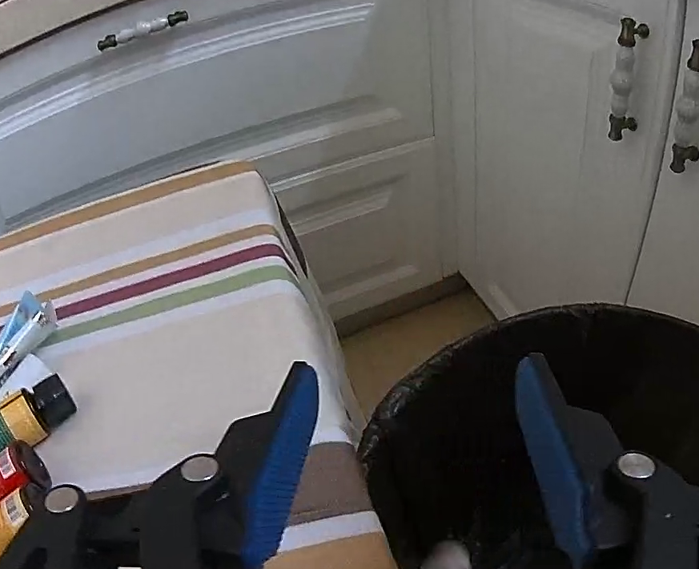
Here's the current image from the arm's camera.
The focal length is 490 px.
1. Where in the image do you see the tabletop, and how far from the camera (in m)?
[154, 289], 0.248 meters
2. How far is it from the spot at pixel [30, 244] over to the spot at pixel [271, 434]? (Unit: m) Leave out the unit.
0.319
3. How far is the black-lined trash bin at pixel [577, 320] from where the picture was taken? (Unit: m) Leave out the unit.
0.274
